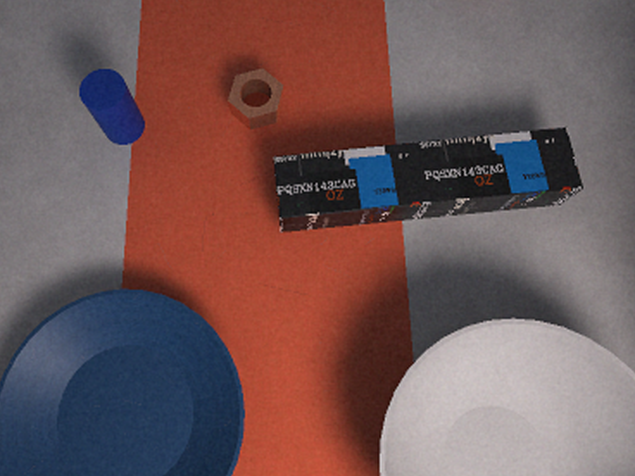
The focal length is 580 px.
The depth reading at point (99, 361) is 398 mm.
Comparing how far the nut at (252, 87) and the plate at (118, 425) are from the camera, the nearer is the plate.
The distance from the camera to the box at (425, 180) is 409 mm.
